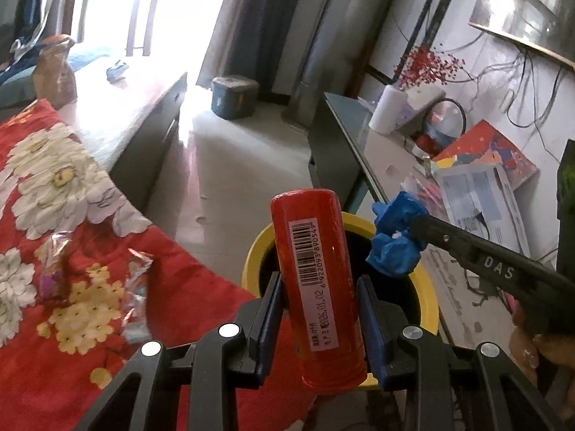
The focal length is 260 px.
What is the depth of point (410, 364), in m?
0.068
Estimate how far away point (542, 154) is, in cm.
55.8
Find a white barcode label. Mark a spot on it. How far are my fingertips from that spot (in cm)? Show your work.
Where the fingertips would meet: pixel (320, 285), depth ≈ 13.1 cm
White barcode label: pixel (317, 287), depth ≈ 10.6 cm
Ahead = object depth - fingertip depth = 10.6 - 13.1 = -2.5 cm
Right of the fingertips ≈ -0.1 cm
Down from the fingertips ≈ -0.6 cm
Distance = √(ahead² + right² + down²) = √((-2.5)² + (-0.1)² + (-0.6)²) = 2.6 cm
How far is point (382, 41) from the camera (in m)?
1.483
